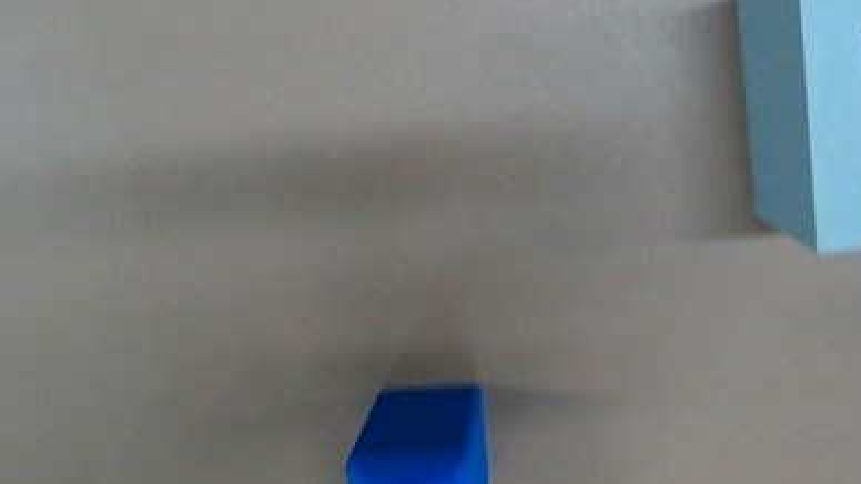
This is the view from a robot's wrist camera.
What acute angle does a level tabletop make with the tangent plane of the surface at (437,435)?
~90°
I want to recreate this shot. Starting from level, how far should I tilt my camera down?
~77°
